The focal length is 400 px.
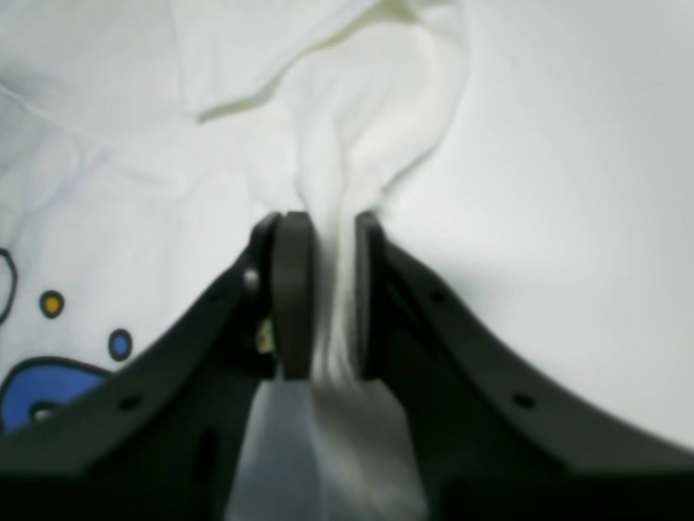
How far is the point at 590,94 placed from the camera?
0.117 m

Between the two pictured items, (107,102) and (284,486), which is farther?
(107,102)

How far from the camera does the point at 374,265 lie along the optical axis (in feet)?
0.321

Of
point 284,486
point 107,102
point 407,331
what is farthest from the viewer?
point 107,102

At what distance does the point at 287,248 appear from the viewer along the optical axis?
95mm

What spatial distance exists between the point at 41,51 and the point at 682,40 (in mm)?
236

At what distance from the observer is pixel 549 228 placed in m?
0.116

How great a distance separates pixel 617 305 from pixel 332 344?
0.079m

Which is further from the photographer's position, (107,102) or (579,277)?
(107,102)

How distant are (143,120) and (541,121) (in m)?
0.141

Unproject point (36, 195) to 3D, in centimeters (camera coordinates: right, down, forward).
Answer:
(-13.0, -2.7, 15.9)

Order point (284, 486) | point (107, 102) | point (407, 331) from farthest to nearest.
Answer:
point (107, 102) → point (284, 486) → point (407, 331)

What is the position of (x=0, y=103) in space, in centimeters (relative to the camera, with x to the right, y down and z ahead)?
(-15.6, -7.1, 17.0)

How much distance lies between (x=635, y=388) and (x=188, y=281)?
0.135 meters

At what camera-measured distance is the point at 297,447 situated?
115 mm

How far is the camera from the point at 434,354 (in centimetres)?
7.4

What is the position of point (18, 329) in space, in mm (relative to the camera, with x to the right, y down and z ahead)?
(-135, 28, 156)

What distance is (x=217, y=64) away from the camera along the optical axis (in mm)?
140

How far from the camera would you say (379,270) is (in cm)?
9.8

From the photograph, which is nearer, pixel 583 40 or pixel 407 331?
pixel 407 331

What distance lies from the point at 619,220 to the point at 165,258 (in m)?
0.141

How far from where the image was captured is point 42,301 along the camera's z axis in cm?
15.4

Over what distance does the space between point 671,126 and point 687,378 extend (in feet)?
0.222
